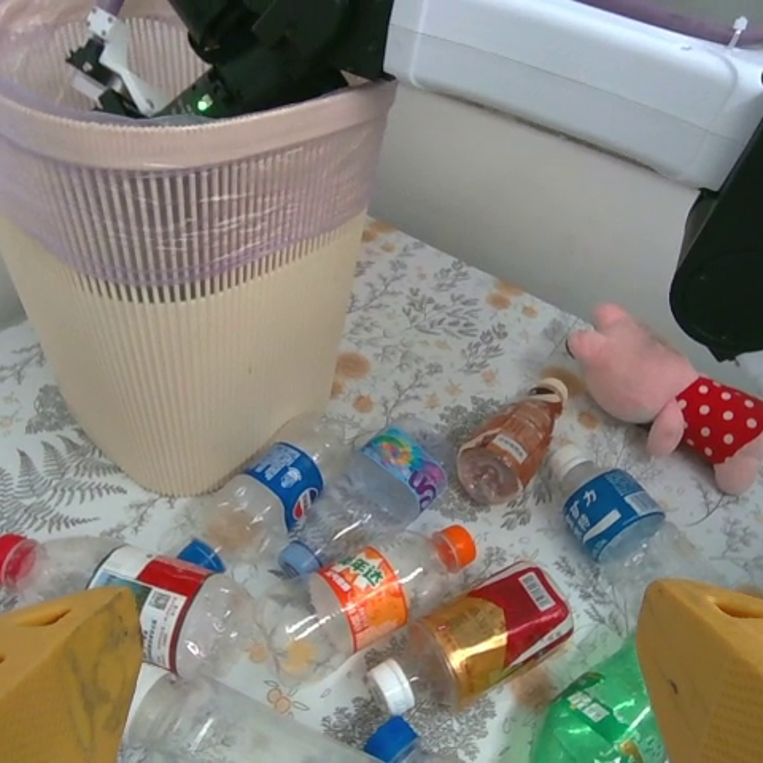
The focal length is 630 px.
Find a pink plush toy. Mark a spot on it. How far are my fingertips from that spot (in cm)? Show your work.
Where the fingertips would meet: pixel (389, 614), depth ≈ 9.3 cm
Pink plush toy: pixel (639, 377), depth ≈ 56.9 cm
Ahead = object depth - fingertip depth = 56.9 - 9.3 = 47.6 cm
Right of the fingertips ≈ 23.9 cm
Down from the fingertips ≈ -3.9 cm
Straight-line distance = sqrt(ahead^2 + right^2 + down^2) = sqrt(47.6^2 + 23.9^2 + (-3.9)^2) = 53.4 cm
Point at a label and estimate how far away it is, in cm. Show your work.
Pixel: (363, 580)
Edges: (350, 558), (385, 635)
Size in the image = sqrt((385 - 350)^2 + (635 - 558)^2) = 85 px
Actual size ≈ 5.2 cm
Distance = focal length * actual size / size in the image = 630 * 5.2 / 85 = 38.5 cm
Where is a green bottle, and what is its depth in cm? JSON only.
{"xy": [600, 722], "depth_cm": 35.3}
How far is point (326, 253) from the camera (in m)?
0.417
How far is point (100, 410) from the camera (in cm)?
44.6
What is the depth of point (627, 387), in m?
0.573
